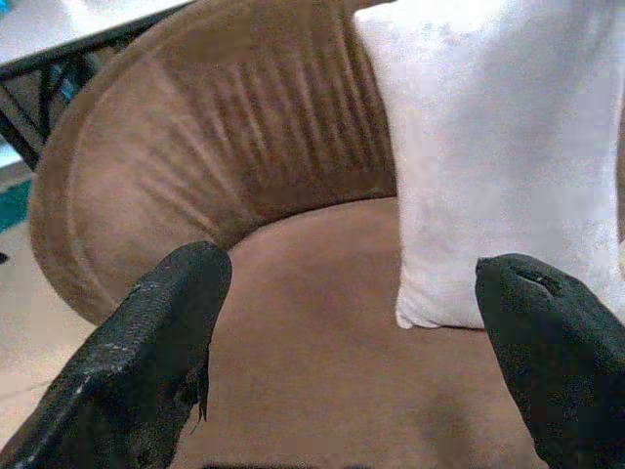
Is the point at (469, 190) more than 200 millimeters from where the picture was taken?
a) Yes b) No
a) Yes

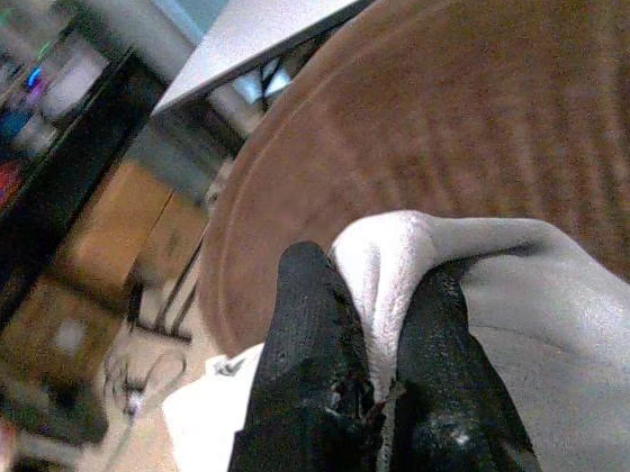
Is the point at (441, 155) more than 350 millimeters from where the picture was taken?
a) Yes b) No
a) Yes

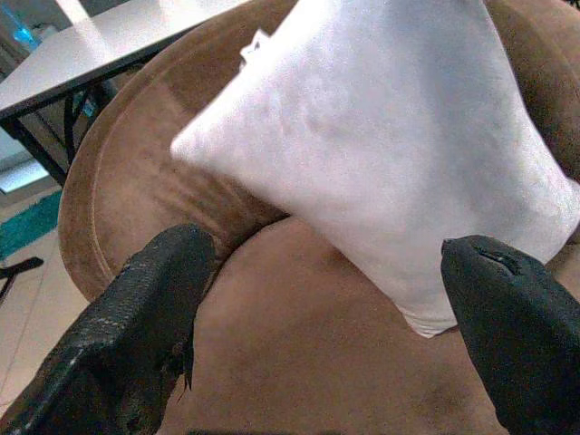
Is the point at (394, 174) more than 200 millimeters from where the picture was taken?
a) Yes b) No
a) Yes

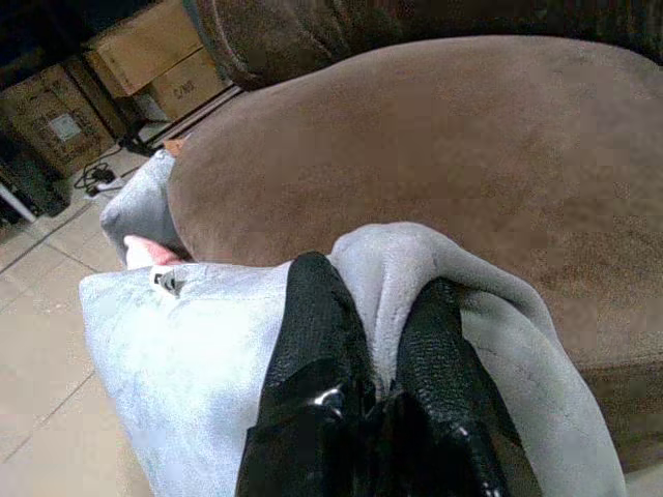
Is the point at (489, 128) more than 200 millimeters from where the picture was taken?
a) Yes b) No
a) Yes

